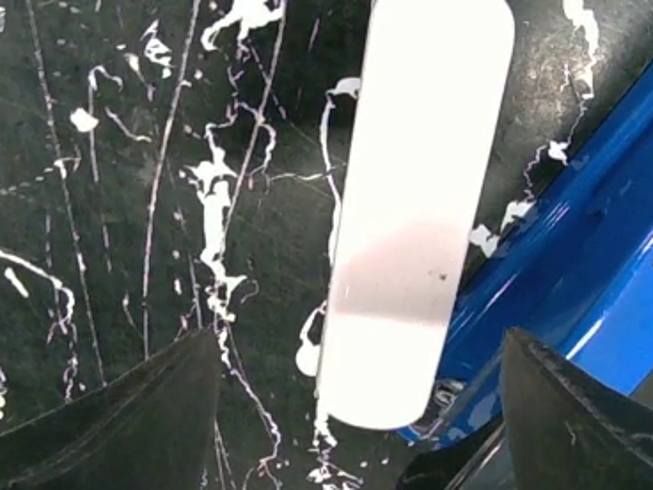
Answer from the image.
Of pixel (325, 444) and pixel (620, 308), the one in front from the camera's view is pixel (620, 308).
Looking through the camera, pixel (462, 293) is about 0.205 m away.
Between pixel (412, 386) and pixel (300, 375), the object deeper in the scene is pixel (300, 375).
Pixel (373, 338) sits 0.157 m from the camera.
